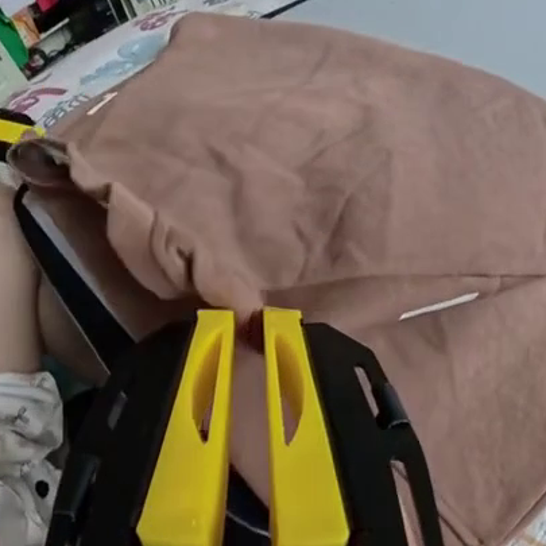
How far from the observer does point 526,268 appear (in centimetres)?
22.3

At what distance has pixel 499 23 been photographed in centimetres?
46.6

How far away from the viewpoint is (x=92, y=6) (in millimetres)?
2014

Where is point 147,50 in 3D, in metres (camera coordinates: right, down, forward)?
(-0.223, -0.417, 0.624)

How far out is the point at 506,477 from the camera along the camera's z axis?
0.17 m

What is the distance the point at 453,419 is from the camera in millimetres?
189

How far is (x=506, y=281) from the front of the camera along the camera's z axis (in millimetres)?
222

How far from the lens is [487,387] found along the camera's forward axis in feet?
0.64

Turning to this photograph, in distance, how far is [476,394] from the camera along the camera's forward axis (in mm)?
194

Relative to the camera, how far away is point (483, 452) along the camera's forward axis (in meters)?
0.18

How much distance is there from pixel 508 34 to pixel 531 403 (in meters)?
0.53

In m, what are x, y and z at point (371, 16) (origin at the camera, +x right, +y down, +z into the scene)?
(0.156, -0.400, 0.517)

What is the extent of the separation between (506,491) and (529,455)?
2.5cm

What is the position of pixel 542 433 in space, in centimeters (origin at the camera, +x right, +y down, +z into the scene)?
(15.7, 8.6, 17.5)
